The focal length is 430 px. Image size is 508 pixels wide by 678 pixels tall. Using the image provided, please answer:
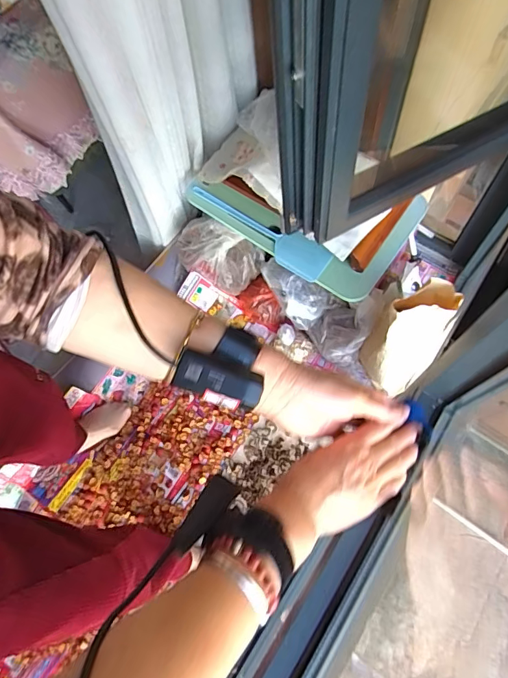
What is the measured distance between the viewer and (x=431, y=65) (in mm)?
932

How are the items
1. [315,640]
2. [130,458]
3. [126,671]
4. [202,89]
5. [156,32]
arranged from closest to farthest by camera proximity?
[126,671]
[315,640]
[156,32]
[202,89]
[130,458]

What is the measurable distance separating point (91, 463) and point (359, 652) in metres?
0.800

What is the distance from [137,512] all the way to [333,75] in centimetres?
110.7

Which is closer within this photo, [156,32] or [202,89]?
[156,32]

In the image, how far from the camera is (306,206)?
1.692 ft

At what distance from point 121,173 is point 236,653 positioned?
1125 millimetres

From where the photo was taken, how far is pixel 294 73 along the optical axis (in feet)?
1.159

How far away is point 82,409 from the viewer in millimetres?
1264

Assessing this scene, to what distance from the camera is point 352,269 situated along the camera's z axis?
3.458 feet

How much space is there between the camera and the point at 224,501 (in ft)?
1.303

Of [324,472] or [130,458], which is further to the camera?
[130,458]

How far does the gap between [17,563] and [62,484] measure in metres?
0.660

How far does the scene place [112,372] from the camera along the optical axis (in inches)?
50.78

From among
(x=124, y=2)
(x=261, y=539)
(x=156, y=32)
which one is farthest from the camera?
(x=156, y=32)

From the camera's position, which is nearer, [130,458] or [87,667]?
[87,667]

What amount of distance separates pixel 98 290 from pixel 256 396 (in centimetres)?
15.3

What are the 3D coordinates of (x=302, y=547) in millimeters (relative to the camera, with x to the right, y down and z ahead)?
(42, 171, 374)

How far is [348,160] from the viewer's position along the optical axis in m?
0.551

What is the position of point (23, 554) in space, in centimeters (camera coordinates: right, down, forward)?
(-29.1, 27.1, 61.3)

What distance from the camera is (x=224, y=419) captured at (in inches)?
47.53

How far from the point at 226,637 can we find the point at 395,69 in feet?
2.550

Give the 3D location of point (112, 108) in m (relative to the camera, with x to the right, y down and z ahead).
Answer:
(-0.298, -0.491, 0.886)
